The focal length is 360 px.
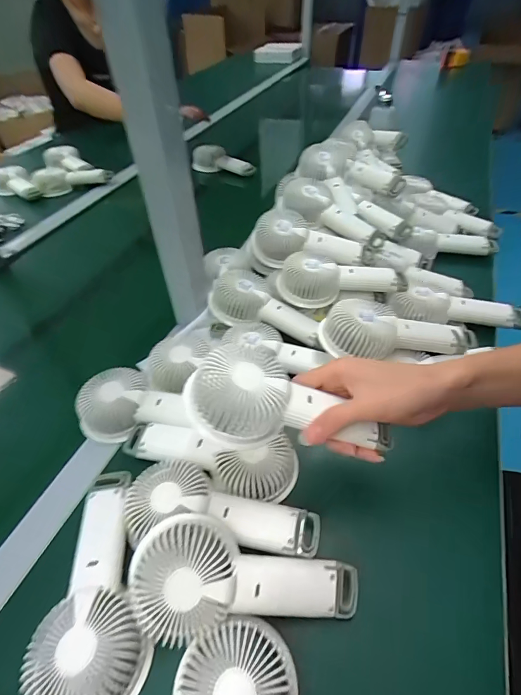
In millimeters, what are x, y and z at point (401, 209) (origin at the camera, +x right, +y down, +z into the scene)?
(254, -249, 652)

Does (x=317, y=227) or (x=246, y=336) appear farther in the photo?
(x=317, y=227)

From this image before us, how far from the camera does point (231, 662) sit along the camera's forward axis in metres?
0.255

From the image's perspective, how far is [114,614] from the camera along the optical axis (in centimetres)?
28.0

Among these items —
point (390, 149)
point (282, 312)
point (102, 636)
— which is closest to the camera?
point (102, 636)

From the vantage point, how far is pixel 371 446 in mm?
313

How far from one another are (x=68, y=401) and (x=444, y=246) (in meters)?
0.911

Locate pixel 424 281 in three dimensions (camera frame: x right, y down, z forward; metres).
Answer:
(0.244, -0.097, 0.538)

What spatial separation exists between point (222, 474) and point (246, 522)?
0.050 metres

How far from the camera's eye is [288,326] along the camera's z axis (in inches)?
19.71

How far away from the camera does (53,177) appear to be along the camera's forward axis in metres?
0.858

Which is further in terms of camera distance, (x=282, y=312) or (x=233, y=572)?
(x=282, y=312)

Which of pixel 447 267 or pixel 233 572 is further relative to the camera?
pixel 447 267

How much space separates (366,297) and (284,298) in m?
0.123

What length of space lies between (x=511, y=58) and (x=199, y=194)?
192.6 cm

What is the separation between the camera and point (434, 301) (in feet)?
1.673

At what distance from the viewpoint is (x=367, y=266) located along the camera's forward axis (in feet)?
1.769

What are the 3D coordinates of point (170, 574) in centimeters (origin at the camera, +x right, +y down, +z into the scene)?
(-6.8, 17.3, 27.6)

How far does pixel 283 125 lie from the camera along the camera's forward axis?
1.969m

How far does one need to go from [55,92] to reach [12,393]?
3.143 ft

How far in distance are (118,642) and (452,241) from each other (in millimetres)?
695

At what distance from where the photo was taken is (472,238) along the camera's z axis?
2.052 ft

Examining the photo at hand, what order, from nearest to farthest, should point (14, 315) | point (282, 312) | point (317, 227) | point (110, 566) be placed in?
point (110, 566)
point (282, 312)
point (317, 227)
point (14, 315)
